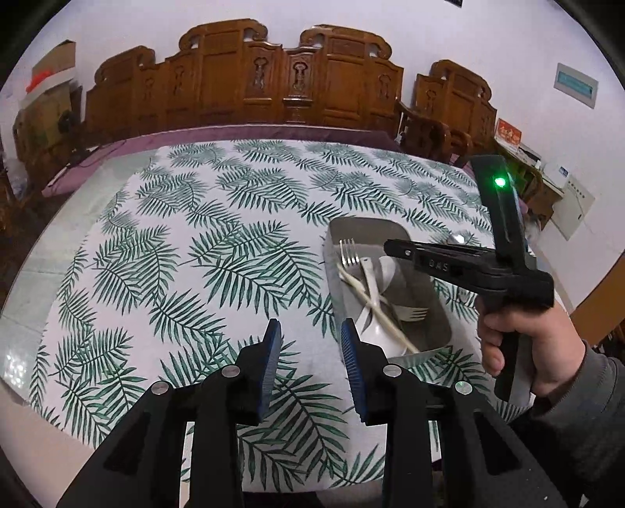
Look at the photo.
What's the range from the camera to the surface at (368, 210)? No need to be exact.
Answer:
46cm
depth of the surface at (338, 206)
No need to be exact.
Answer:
45cm
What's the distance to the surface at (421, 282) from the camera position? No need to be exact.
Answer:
30cm
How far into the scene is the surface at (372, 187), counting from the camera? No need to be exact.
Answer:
53cm
